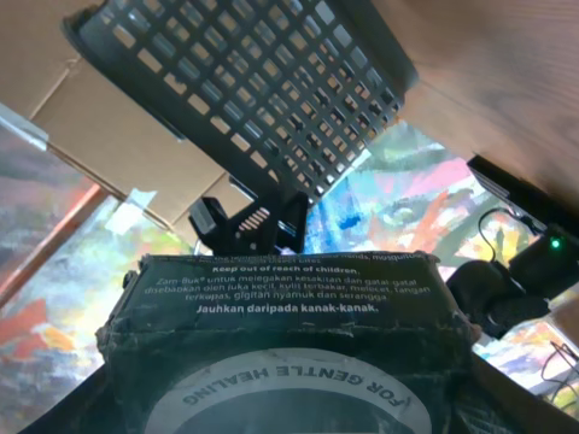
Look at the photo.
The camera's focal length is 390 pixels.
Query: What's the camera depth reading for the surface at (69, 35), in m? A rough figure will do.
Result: 0.42 m
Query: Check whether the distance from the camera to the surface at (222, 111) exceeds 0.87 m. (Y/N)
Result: N
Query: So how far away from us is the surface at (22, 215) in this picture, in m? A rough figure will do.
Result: 0.89 m
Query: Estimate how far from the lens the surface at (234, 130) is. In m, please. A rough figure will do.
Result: 0.49 m
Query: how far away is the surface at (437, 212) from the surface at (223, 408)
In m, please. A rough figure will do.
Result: 1.18 m
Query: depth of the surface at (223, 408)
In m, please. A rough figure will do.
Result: 0.07 m
